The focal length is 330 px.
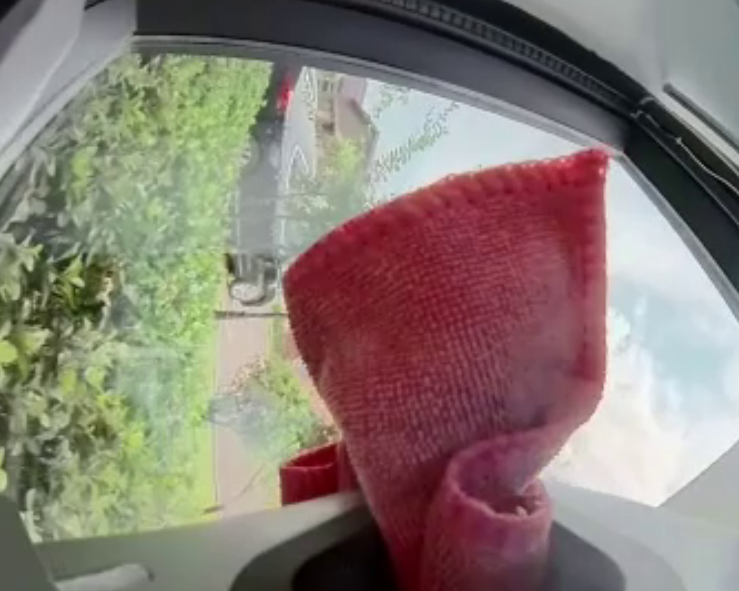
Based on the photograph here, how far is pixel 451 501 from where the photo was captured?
56 millimetres

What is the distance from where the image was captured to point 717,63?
337mm

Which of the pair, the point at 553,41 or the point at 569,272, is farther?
the point at 553,41

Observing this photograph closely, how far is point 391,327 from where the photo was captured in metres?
0.068

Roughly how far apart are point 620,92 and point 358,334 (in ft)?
2.019

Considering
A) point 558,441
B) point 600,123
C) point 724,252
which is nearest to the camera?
point 558,441

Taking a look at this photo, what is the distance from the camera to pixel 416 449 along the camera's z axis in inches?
2.54

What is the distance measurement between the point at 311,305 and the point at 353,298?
0.037 ft

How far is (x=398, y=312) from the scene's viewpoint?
2.65 inches

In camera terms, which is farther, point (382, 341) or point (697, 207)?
point (697, 207)

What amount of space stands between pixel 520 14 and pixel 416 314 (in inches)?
19.61

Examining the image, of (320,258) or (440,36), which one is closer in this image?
(320,258)

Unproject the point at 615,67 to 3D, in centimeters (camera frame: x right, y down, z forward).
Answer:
(36.6, -38.6, 38.9)

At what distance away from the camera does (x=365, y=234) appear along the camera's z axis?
6.9cm

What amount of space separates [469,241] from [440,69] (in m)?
0.421

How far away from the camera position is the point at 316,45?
0.351 meters

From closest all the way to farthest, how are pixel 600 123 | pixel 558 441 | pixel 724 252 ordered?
1. pixel 558 441
2. pixel 724 252
3. pixel 600 123

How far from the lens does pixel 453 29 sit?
34.0 cm

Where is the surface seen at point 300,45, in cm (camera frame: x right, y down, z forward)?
(-9.3, -27.9, 35.0)

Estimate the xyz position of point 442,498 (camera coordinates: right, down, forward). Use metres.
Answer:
(0.012, 0.040, 0.058)

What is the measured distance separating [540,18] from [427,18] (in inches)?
6.83

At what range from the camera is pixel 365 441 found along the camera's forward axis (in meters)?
0.069
